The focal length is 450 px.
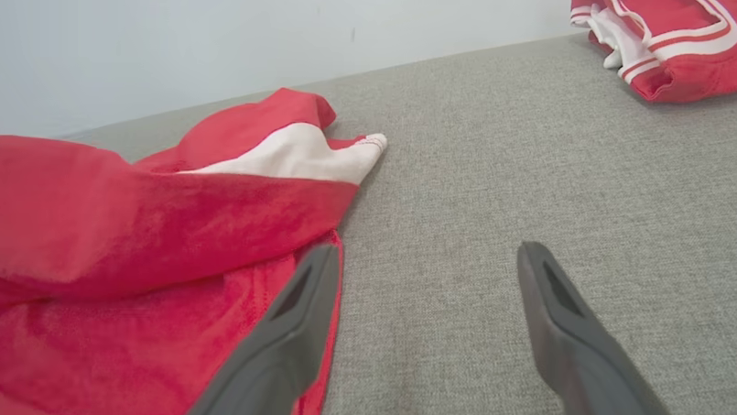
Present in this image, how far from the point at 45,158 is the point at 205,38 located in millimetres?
447

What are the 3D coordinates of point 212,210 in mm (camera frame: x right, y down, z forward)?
(-61, 2, 194)

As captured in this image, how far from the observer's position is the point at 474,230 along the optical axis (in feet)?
0.668

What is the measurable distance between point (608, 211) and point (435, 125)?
0.133 metres

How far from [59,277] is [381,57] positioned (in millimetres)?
497

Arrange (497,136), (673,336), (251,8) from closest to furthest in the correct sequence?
1. (673,336)
2. (497,136)
3. (251,8)

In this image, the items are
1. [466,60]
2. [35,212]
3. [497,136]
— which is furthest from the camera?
[466,60]

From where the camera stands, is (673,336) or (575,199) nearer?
(673,336)

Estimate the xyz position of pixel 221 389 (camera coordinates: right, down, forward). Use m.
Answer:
(-0.023, 0.029, 0.073)

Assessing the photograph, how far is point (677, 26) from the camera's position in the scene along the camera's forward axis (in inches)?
10.48

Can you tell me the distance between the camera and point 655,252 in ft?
0.548

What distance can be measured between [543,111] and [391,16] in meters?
0.368

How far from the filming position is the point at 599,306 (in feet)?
0.508

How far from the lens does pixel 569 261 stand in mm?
174

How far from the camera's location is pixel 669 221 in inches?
6.99

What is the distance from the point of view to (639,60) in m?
0.269

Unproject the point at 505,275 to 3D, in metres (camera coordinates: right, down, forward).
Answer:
(0.056, 0.027, 0.178)

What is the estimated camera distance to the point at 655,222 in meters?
0.180

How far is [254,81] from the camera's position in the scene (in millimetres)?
654

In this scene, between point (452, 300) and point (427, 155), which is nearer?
point (452, 300)

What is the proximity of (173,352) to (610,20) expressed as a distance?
0.346 meters
